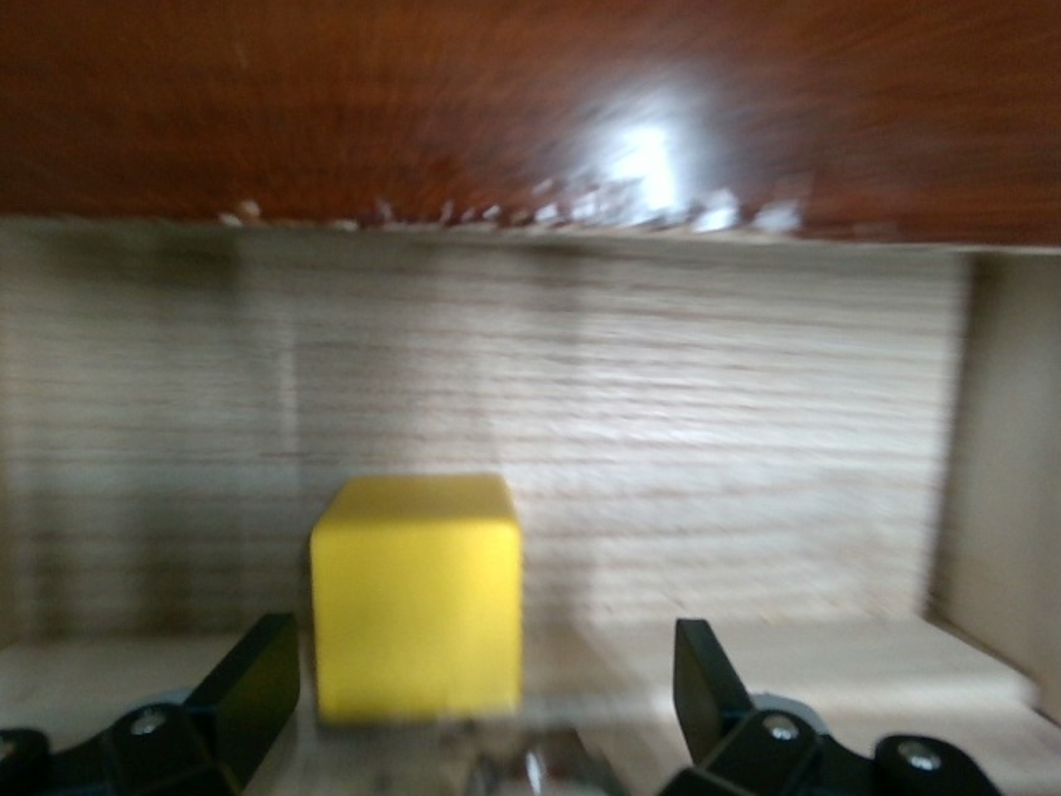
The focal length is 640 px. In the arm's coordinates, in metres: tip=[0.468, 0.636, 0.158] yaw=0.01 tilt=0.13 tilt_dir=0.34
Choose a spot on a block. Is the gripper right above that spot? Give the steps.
Block: at (416, 597)
Where the gripper would land: (492, 634)
Gap right in the picture ≈ -0.019 m
Gap up in the picture ≈ 0.014 m
Picture right, in the arm's axes = (cos(yaw), sin(yaw)) = (cos(0.01), sin(0.01)) = (1.000, 0.010)
Picture up, in the arm's axes = (-sin(yaw), cos(yaw)) = (-0.010, 1.000)
Move = gap right * picture right + gap up * picture up = -0.019 * (1.000, 0.010) + 0.014 * (-0.010, 1.000) = (-0.019, 0.014) m
Goal = tip + move = (0.468, 0.636) + (-0.019, 0.014) = (0.449, 0.650) m
Distance to move = sqrt((-0.019)^2 + 0.014^2) = 0.024 m
Lined up (within 0.02 m)? 0.024 >= 0.02, so no
